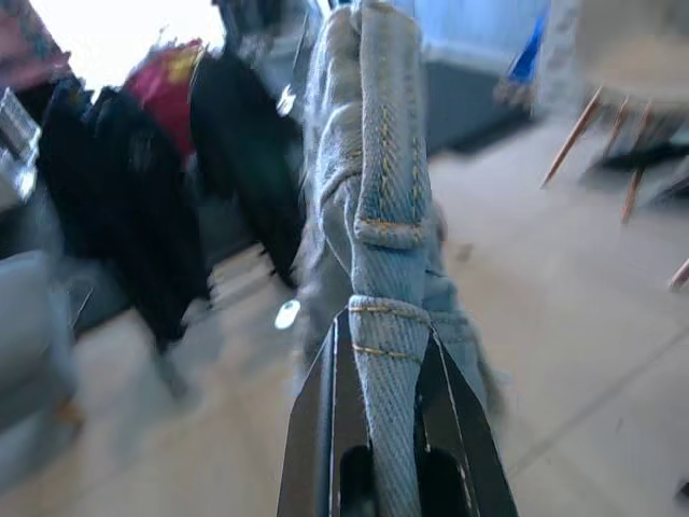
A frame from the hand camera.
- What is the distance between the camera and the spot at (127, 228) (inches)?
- about 37.8 in
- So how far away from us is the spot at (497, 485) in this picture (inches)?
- about 2.5 in
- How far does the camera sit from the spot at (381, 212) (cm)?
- about 8.3 cm
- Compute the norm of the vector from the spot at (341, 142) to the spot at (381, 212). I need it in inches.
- about 1.0 in
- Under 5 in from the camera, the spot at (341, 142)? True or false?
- true
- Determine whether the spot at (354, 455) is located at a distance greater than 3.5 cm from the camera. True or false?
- true
